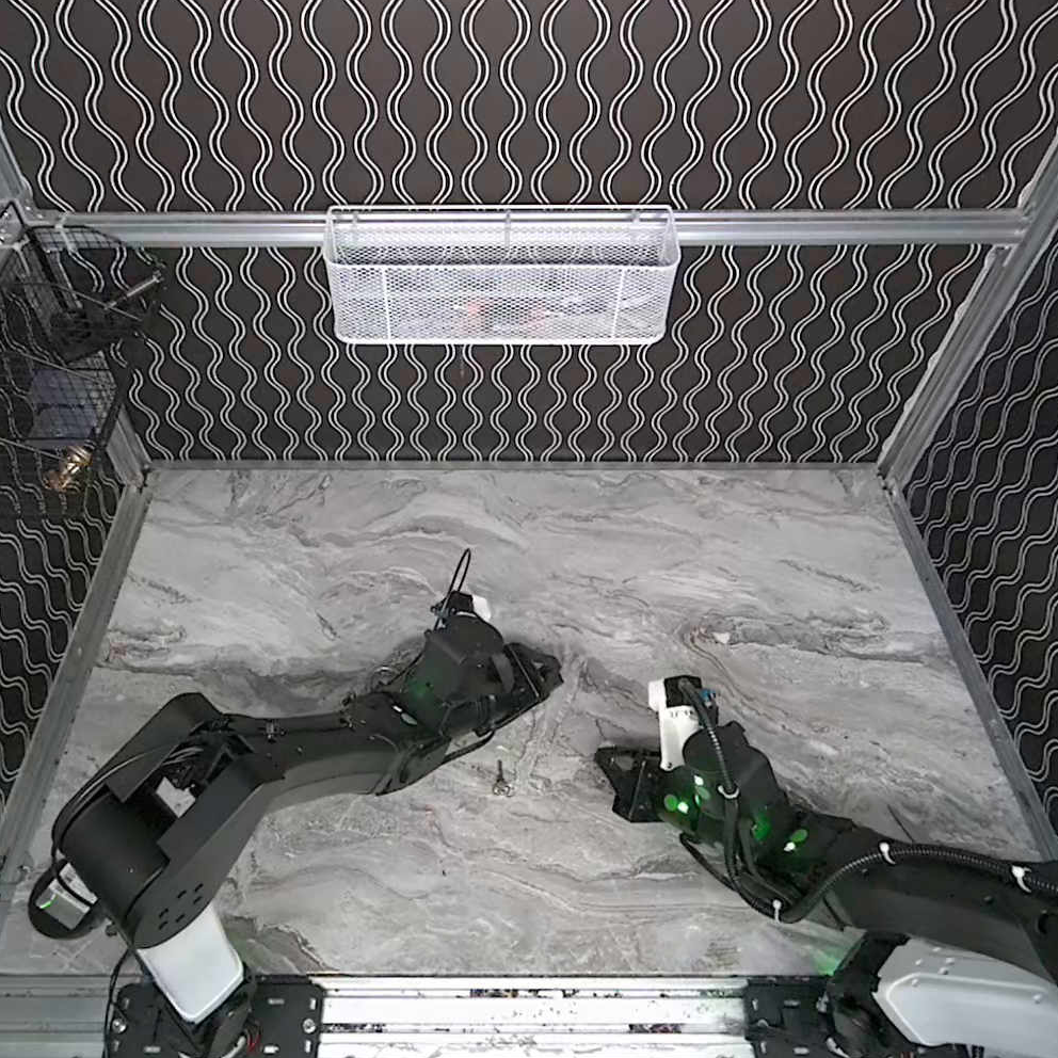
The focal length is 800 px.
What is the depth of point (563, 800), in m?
0.904
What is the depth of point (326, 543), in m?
1.140
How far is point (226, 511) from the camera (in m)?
1.177
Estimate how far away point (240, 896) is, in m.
0.839
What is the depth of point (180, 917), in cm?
48.1
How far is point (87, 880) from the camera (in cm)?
46.9
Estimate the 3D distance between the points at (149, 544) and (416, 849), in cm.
58.8
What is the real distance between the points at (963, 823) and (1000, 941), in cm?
44.5
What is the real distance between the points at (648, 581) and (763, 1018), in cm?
53.0
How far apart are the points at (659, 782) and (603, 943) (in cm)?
18.7
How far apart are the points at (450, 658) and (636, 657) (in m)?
0.406
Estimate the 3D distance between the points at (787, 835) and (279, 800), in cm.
42.6
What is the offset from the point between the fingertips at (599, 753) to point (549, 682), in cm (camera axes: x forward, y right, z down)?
-2.0, -5.6, -8.1
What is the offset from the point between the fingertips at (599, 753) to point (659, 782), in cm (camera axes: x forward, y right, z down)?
-9.9, 4.2, 0.3
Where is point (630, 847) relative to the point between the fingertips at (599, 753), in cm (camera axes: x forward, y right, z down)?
0.4, 3.4, 10.4
